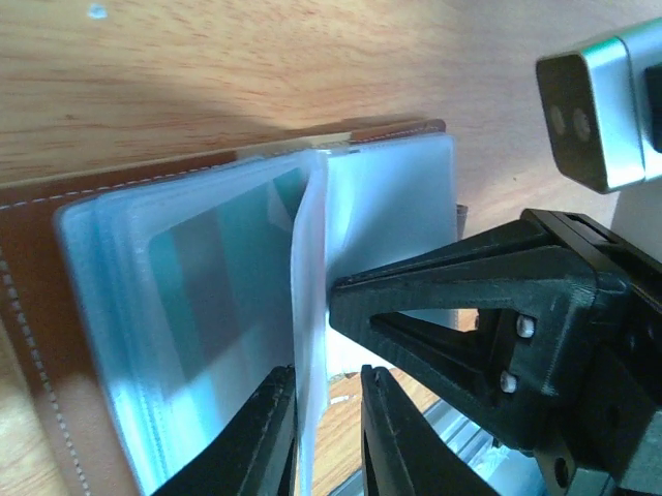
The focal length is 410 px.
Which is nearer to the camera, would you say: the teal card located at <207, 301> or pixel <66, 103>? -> Pixel <66, 103>.
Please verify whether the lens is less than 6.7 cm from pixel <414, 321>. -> No.
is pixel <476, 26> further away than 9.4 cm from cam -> Yes.
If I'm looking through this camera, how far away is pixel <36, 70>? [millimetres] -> 77 mm.
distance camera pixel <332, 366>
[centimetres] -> 16.0 cm.
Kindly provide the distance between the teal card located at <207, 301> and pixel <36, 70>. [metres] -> 0.062 m.
